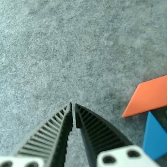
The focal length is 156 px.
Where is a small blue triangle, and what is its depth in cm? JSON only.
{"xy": [157, 137], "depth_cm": 12.4}
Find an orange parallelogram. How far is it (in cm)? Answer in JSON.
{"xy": [160, 91], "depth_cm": 13.2}
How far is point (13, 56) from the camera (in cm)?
21.2
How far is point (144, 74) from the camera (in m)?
0.155
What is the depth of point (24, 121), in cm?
18.3
